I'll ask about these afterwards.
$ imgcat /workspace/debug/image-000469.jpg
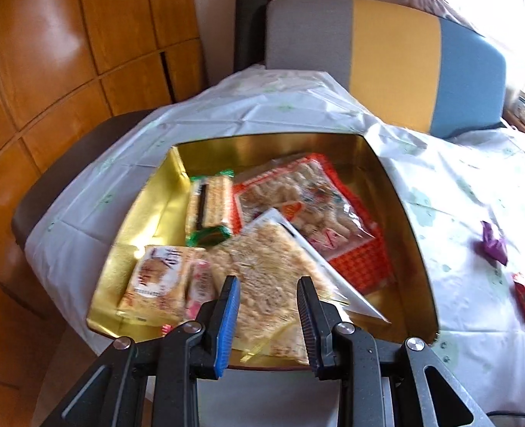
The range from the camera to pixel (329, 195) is 9.3in.
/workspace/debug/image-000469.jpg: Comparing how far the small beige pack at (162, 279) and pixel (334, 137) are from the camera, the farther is pixel (334, 137).
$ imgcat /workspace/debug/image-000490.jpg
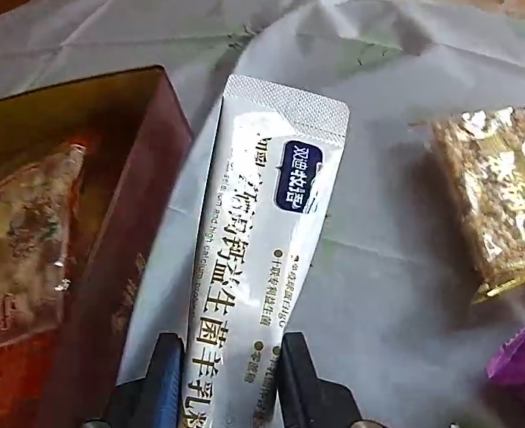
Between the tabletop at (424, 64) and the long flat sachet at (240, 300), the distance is 9.2in.
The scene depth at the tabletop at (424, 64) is 10.9in.
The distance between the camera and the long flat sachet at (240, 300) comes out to 4.4in.
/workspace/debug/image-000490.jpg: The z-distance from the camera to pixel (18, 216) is 9.5in.
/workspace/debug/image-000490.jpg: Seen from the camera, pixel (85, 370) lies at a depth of 6.5in.
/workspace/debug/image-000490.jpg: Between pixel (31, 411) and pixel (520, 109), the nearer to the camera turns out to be pixel (31, 411).
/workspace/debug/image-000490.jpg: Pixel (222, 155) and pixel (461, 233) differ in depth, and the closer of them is pixel (222, 155).
